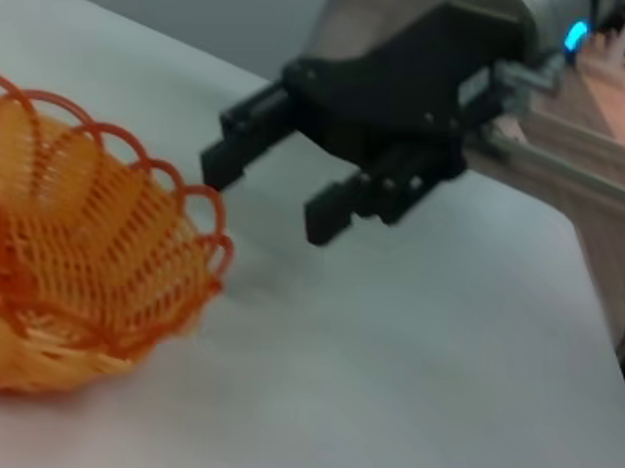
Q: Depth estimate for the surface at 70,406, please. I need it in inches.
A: 13.2in
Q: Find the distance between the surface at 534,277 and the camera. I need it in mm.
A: 628mm
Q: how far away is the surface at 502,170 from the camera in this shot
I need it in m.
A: 3.741m
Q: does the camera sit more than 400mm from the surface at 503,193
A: yes
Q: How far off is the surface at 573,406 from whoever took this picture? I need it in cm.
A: 49.3cm
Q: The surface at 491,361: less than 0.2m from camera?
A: no
